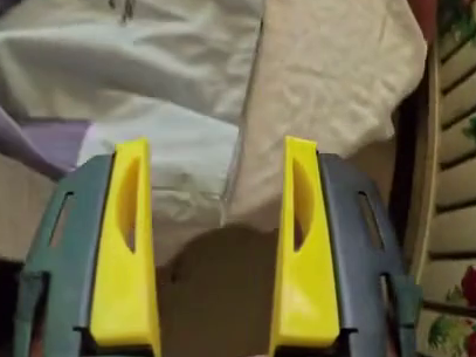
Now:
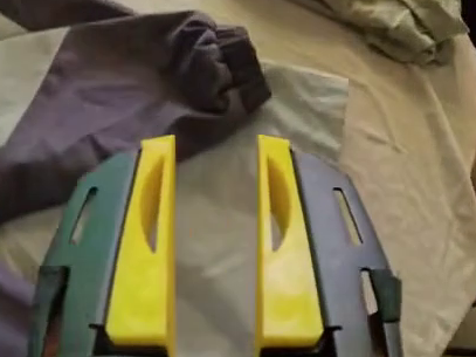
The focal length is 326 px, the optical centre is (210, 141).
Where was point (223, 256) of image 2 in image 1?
[191, 19]
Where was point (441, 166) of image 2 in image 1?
out of view
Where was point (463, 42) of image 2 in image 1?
out of view
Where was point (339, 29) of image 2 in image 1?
out of view
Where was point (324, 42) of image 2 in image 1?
out of view
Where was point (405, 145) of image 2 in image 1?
out of view
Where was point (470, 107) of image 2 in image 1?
out of view
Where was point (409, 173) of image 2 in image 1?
out of view
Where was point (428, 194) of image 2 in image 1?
out of view
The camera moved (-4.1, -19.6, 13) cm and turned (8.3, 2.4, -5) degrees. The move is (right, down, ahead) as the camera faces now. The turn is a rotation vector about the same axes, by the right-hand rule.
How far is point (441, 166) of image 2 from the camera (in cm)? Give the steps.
Same point in image 1: out of view, so can't triangulate
Estimated depth ≈ 36.4 cm
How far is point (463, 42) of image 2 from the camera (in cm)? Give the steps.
Same point in image 1: out of view, so can't triangulate
Estimated depth ≈ 49.0 cm
